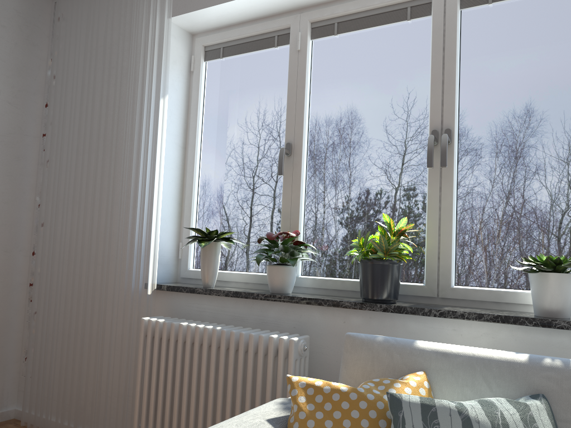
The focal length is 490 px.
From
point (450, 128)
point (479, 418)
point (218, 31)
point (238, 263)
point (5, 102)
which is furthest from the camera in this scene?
point (5, 102)

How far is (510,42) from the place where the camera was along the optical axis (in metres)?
2.14

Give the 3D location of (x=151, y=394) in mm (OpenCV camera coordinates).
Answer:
(-636, 815, 2346)

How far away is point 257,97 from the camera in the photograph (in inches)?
110

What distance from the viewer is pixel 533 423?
4.25 feet

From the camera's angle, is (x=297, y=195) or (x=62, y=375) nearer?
(x=297, y=195)

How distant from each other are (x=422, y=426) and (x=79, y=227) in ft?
7.65

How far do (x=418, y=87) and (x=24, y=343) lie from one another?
2873mm

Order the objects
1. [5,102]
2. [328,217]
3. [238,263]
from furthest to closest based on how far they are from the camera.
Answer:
1. [5,102]
2. [238,263]
3. [328,217]

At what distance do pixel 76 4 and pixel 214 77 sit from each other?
1061 mm

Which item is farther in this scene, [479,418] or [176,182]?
[176,182]

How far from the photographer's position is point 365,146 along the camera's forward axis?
2.43m

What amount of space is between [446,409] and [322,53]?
1909 millimetres

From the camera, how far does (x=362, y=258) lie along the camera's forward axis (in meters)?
2.12

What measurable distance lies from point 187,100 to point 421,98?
1.41m

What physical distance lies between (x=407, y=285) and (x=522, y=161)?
715 millimetres

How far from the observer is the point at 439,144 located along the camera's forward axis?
2.21 metres

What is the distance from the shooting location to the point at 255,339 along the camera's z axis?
82.9 inches

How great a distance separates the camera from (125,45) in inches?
113

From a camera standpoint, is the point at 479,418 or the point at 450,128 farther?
the point at 450,128

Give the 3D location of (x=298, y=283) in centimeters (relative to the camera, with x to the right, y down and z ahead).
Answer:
(7, 31, 250)

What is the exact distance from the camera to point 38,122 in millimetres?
3331

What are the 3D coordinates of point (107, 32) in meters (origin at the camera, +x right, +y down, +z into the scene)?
(-1.06, -1.14, 2.95)
